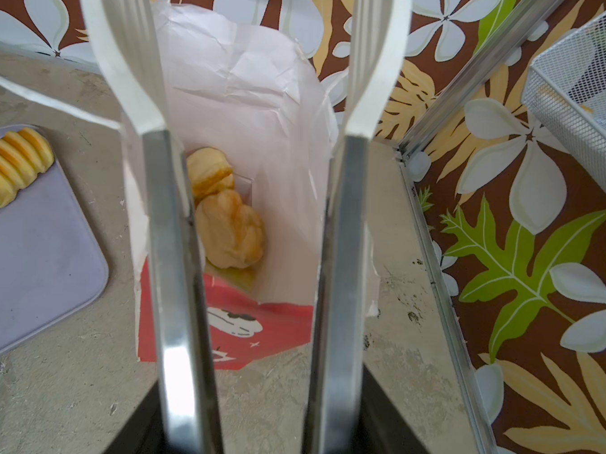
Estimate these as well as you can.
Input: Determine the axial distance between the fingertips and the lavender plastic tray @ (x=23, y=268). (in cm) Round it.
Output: 20cm
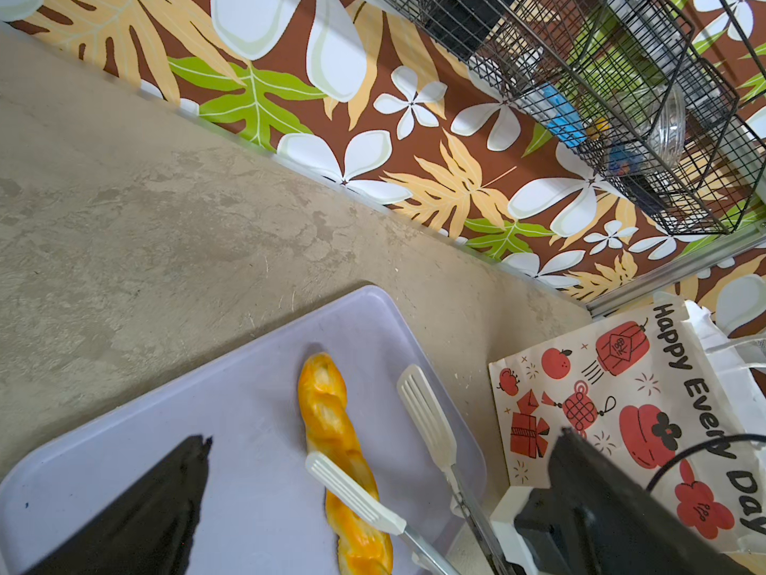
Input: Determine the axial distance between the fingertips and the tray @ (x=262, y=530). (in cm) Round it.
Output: 10cm
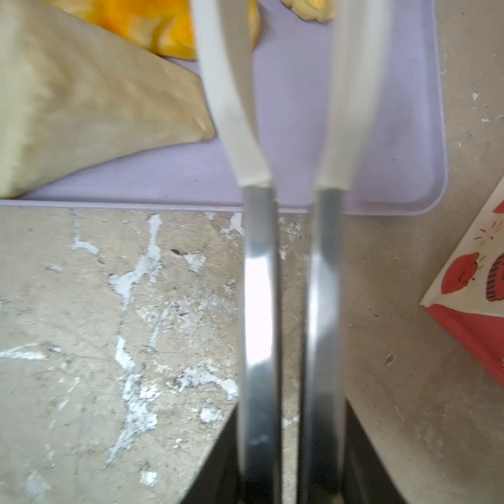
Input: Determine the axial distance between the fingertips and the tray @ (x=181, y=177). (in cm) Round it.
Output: 13cm
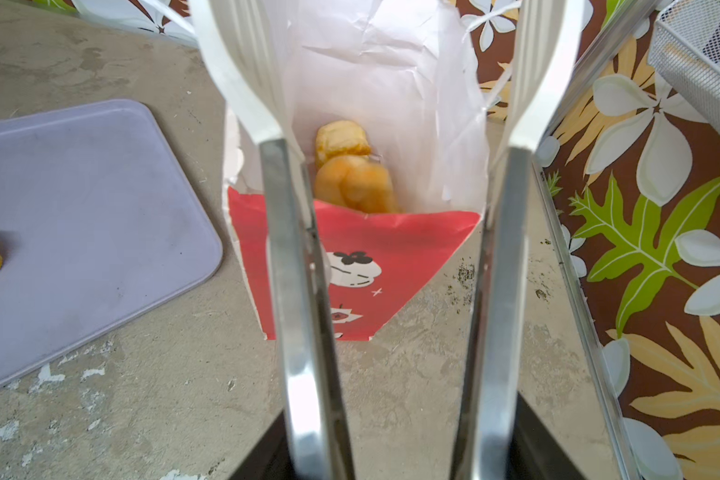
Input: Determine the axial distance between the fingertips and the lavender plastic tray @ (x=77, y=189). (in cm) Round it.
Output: 25cm
